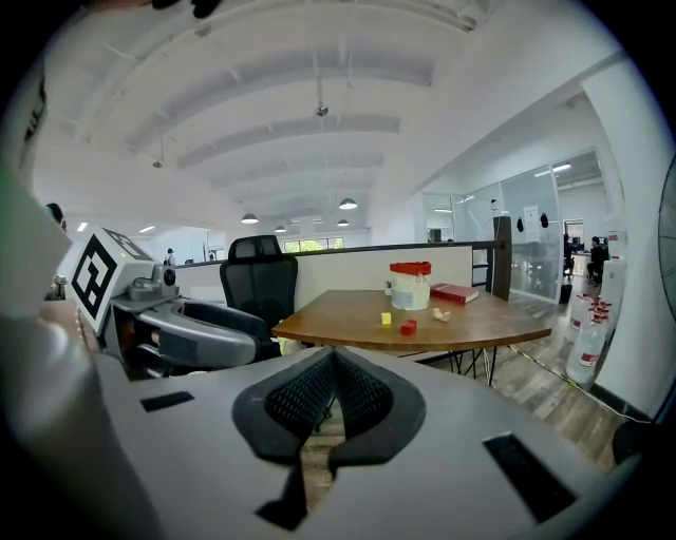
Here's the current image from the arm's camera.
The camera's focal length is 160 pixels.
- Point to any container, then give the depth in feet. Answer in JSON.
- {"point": [411, 287], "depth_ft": 2.0}
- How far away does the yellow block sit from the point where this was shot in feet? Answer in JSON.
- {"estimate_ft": 1.8}
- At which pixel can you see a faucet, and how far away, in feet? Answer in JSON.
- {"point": null, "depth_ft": null}
